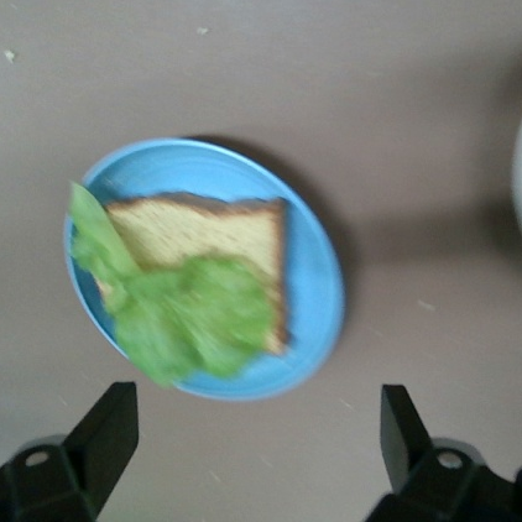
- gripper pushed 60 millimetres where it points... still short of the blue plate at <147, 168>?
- Yes
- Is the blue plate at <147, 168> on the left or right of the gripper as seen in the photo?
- That's left.
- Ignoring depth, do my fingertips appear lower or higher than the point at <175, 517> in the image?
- In the image, the fingertips appear higher than the point at <175, 517>.
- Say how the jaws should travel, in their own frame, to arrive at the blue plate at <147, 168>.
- The gripper should go 77 millimetres to the left, 80 millimetres up and 135 millimetres forward.
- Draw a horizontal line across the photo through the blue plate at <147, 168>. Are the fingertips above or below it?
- The fingertips appear below the blue plate at <147, 168> in the photo.
